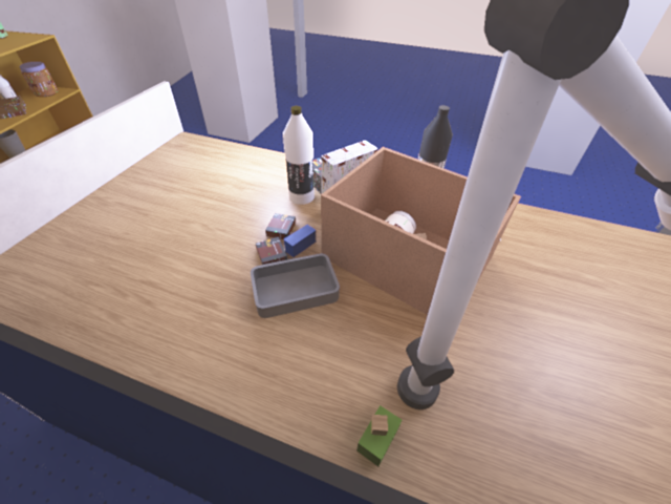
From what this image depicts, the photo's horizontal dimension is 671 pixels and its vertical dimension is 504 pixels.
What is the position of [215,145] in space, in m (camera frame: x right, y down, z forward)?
(-0.500, -0.444, 1.468)

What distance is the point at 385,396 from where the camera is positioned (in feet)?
2.430

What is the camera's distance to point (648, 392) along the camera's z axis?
0.758m

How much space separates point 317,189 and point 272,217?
230 millimetres

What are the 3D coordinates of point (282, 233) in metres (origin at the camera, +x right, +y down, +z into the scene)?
(-0.159, -0.055, 1.055)

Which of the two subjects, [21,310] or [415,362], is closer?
[415,362]

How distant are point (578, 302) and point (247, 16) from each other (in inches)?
99.70

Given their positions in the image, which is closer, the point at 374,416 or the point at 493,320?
the point at 374,416

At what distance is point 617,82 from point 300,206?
95.8 cm

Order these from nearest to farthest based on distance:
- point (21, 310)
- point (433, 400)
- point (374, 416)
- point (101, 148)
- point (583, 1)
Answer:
point (583, 1), point (374, 416), point (433, 400), point (21, 310), point (101, 148)

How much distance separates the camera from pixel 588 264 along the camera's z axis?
1025 mm

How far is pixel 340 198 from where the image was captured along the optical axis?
942mm

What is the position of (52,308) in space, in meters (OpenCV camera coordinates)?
(-0.707, 0.140, 0.881)

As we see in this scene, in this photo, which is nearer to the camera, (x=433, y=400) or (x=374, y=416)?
(x=374, y=416)

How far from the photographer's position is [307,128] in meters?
1.043

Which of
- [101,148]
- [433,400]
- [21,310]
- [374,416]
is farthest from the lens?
[101,148]

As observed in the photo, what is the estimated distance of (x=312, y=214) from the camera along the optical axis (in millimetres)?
1160

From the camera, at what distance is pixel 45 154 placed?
1052 mm

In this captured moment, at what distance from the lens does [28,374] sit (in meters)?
0.619

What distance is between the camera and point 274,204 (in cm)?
119.6

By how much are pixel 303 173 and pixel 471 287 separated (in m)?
0.766

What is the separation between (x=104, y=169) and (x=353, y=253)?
3.182 feet

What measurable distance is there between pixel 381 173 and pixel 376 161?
0.232 ft
